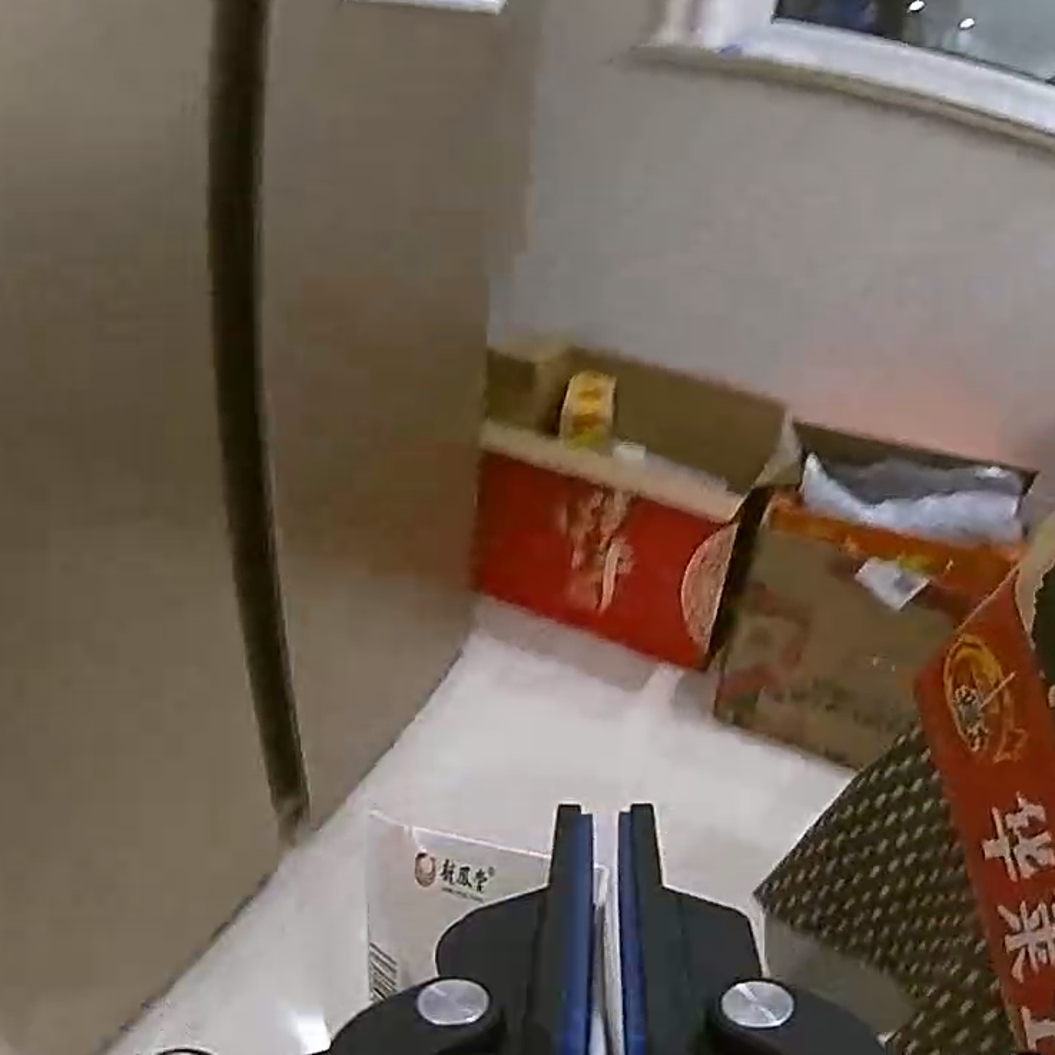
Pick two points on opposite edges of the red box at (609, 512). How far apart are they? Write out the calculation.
Physical size ~ 43.9 cm
Opposite edges: (573, 624), (656, 368)
Apparent size = sqrt((656 - 573)**2 + (624 - 368)**2) = 269 px
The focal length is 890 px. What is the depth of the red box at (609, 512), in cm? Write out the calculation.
Depth = focal length * physical size / apparent size = 890 * 43.9 / 269 = 145.2 cm
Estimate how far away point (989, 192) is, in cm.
106.9
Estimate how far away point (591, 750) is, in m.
1.26
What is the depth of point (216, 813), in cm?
84.1
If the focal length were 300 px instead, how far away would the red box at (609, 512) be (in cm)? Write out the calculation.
Depth = focal length * physical size / apparent size = 300 * 43.9 / 269 = 49.0 cm
